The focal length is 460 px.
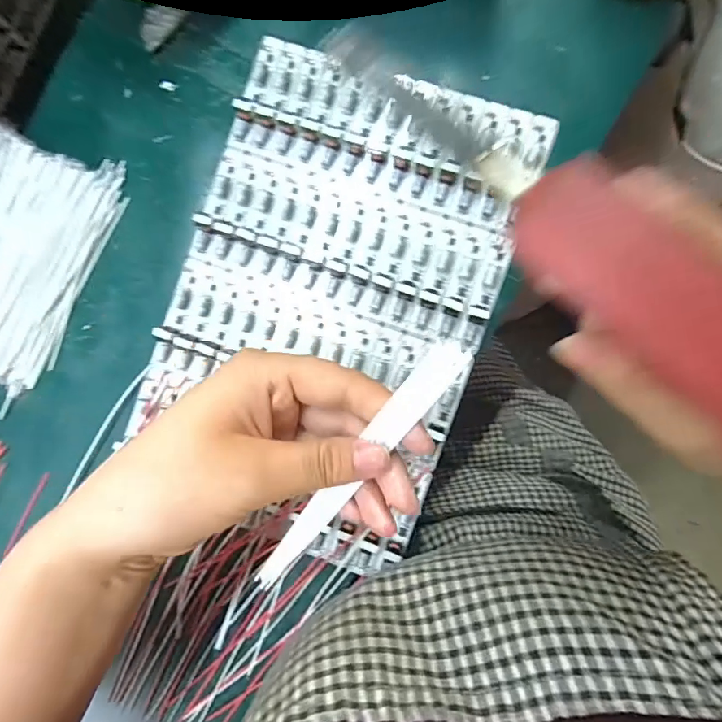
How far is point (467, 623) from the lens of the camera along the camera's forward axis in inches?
7.13

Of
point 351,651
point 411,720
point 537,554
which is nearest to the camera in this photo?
point 411,720

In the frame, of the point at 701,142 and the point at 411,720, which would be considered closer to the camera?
the point at 411,720

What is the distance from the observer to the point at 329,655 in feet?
0.567

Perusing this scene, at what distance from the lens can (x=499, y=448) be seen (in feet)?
1.287

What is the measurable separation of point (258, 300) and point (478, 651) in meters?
0.222

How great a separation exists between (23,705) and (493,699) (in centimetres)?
18.3

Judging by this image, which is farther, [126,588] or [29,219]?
[29,219]

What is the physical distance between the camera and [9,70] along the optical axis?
31.2 centimetres

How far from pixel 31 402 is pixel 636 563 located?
364 mm

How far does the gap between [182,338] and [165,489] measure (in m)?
0.154

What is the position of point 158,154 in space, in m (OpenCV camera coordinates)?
(-0.135, -0.137, 0.308)

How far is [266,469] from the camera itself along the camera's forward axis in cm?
16.2

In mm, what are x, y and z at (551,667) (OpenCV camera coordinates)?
(65, 105, 159)

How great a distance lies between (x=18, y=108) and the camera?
31.8 centimetres

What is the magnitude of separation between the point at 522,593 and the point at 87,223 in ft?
1.079

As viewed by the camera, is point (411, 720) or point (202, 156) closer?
point (411, 720)

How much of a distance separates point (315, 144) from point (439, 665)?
285 millimetres

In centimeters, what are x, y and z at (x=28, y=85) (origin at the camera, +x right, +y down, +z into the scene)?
(-22.7, -18.8, 31.7)

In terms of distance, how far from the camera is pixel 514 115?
0.927ft

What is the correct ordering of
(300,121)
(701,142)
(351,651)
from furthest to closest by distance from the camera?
(701,142) > (300,121) > (351,651)

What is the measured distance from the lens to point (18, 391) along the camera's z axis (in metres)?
0.312

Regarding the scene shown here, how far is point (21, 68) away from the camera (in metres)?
0.315
